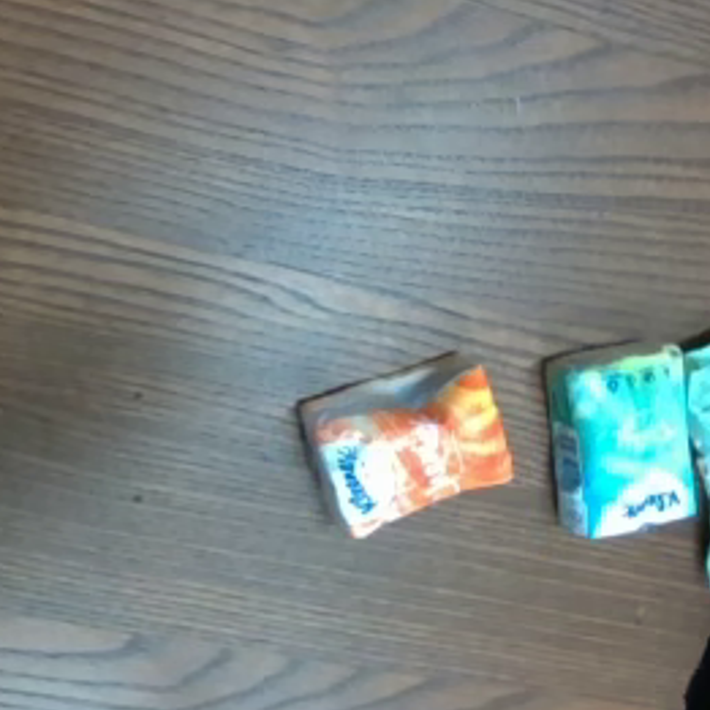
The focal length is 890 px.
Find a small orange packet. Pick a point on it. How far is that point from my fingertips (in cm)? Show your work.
Where the fingertips would meet: pixel (259, 668), depth ≈ 9.5 cm
Small orange packet: pixel (406, 431), depth ≈ 34.1 cm
Ahead = object depth − fingertip depth = 34.1 − 9.5 = 24.6 cm
Right of the fingertips ≈ 5.4 cm
Down from the fingertips ≈ -0.5 cm
Straight-line distance = √(ahead² + right² + down²) = √(24.6² + 5.4² + (-0.5)²) = 25.2 cm
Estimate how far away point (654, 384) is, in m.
0.36
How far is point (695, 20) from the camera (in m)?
0.37
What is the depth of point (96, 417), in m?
0.35
